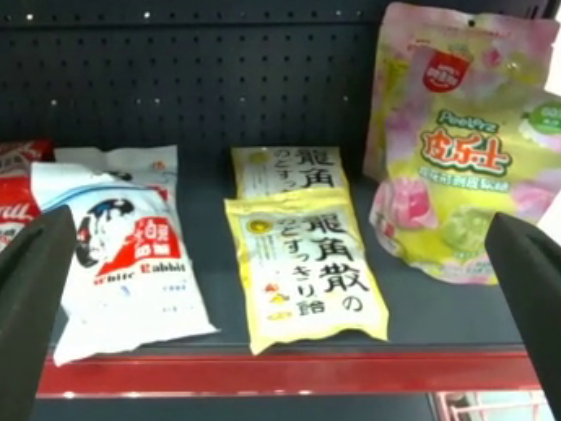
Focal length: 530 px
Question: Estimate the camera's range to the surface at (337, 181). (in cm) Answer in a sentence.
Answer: The distance between the lens and the surface at (337, 181) is 57.8 cm.

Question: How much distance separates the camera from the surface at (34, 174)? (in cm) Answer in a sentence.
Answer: The distance between the lens and the surface at (34, 174) is 47.9 cm.

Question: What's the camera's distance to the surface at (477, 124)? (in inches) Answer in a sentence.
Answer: In camera coordinates, the surface at (477, 124) has a depth of 17.7 in.

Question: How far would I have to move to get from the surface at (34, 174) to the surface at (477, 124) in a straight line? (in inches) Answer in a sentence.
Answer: The surface at (34, 174) and the surface at (477, 124) are 15.2 in apart.

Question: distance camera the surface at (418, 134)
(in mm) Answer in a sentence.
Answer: The range from the camera to the surface at (418, 134) is 474 mm.

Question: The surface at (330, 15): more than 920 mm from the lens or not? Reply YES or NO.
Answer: NO

